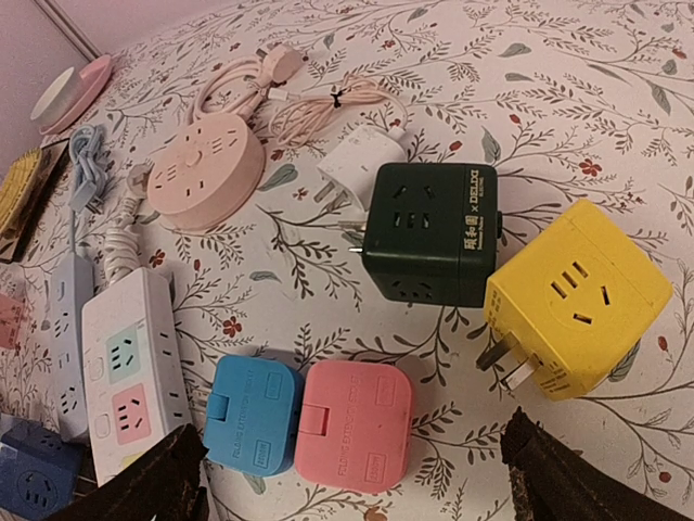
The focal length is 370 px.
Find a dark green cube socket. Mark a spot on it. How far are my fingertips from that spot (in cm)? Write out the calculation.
Where the fingertips would meet: pixel (353, 447), depth ≈ 9.3 cm
Dark green cube socket: pixel (431, 231), depth ≈ 14.9 cm
Ahead = object depth - fingertip depth = 14.9 - 9.3 = 5.6 cm
Right of the fingertips ≈ 3.3 cm
Down from the fingertips ≈ -6.3 cm
Distance = √(ahead² + right² + down²) = √(5.6² + 3.3² + (-6.3)²) = 9.1 cm
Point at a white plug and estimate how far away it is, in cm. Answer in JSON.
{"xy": [363, 163], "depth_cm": 21.5}
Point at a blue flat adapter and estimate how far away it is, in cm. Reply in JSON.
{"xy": [255, 413], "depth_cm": 18.1}
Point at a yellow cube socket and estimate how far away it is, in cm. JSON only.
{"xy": [575, 299], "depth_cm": 11.8}
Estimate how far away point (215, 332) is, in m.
0.228
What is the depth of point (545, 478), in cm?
6.8
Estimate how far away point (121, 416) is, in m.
0.188
